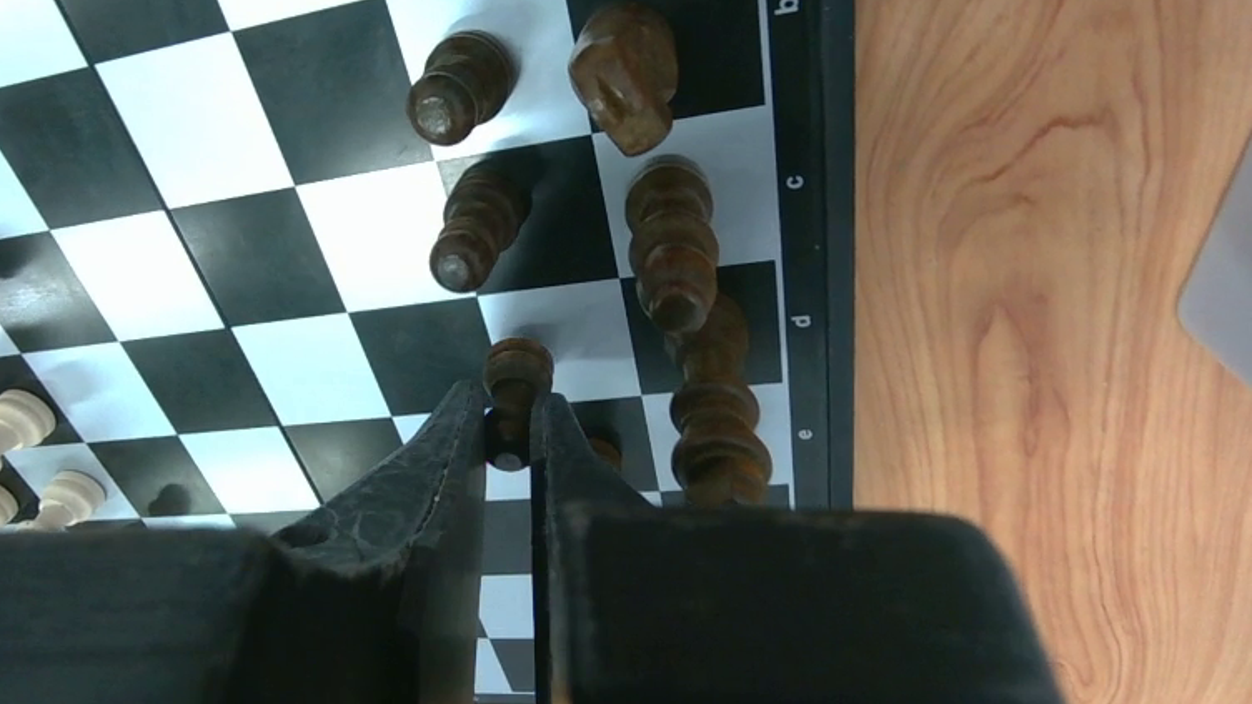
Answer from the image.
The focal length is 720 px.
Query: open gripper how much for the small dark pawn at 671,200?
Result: Just about 0.5 in.
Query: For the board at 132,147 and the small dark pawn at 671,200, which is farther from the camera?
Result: It would be the board.
